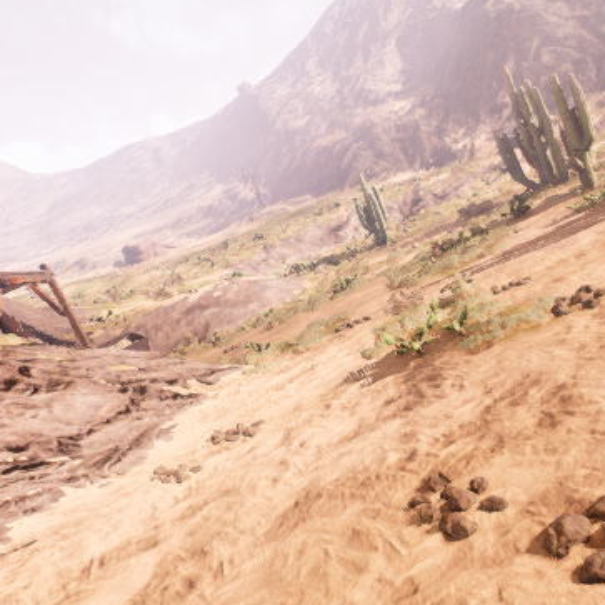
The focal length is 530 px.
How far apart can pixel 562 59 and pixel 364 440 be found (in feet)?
188

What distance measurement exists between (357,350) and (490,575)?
643 centimetres

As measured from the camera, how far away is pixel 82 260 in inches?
2832

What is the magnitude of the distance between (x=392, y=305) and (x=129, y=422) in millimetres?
5196

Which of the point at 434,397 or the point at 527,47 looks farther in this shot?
the point at 527,47

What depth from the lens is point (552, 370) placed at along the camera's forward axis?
187 inches

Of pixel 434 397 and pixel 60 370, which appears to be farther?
pixel 60 370

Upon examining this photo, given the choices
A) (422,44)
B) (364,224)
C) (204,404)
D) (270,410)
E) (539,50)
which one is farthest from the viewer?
(422,44)

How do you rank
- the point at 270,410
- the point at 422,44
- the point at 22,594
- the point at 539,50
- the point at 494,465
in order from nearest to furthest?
the point at 494,465 → the point at 22,594 → the point at 270,410 → the point at 539,50 → the point at 422,44

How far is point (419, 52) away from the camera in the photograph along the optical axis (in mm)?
78794

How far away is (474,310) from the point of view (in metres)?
7.66

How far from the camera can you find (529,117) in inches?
854

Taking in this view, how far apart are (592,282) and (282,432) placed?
4.43m

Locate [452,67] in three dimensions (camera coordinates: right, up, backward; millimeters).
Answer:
(18097, 28077, -65557)

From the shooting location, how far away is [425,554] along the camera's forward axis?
303 cm

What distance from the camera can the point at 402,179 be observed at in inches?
2049

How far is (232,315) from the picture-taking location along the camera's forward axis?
21944mm

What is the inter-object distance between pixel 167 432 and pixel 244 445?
1899 mm

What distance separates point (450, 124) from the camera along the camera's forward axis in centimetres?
5877

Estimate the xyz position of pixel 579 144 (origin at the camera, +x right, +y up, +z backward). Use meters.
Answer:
(8.08, 4.57, -15.74)

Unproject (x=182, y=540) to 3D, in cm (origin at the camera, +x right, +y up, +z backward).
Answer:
(-104, -208, -453)

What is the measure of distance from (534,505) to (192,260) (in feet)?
149
